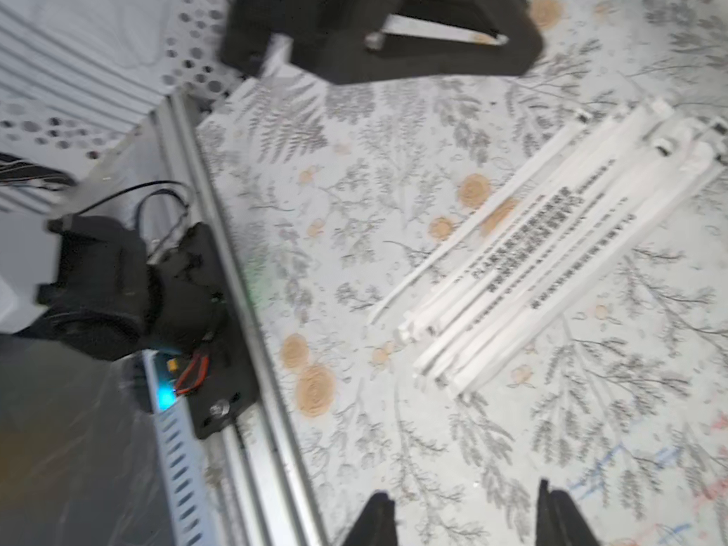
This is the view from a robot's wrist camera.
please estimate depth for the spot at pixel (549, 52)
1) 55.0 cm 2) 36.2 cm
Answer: 2)
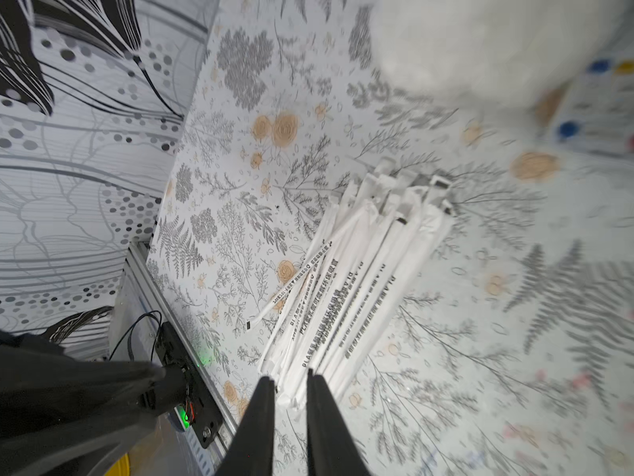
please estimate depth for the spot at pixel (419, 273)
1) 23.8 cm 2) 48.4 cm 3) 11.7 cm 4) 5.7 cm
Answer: 1)
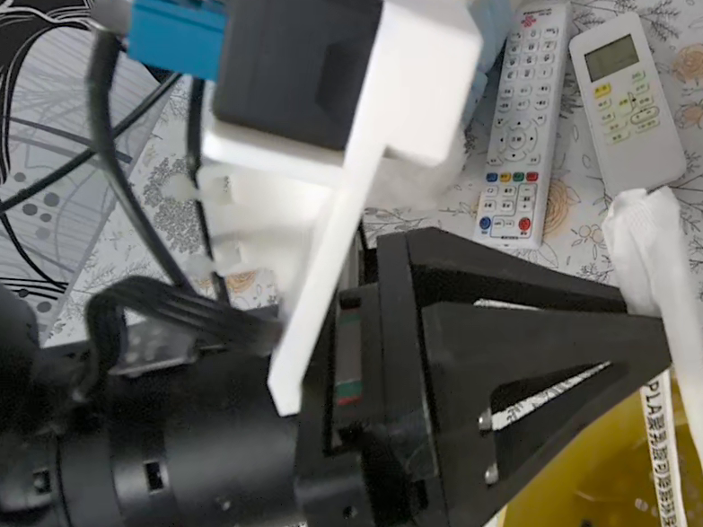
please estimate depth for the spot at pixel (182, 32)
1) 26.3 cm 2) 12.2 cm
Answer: 2)
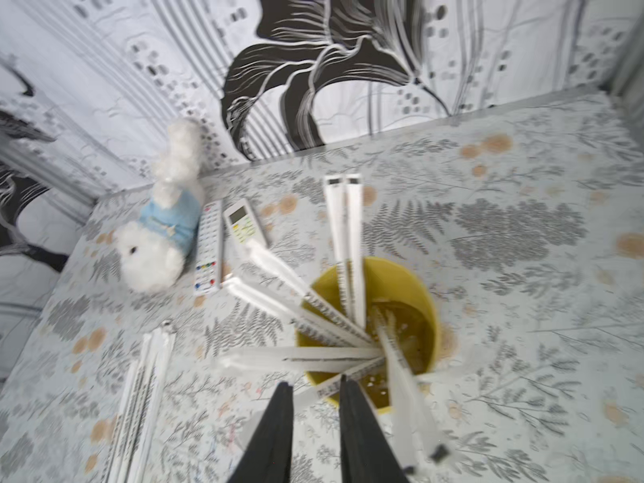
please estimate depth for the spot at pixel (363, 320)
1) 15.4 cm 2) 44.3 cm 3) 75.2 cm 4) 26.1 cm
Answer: 4)
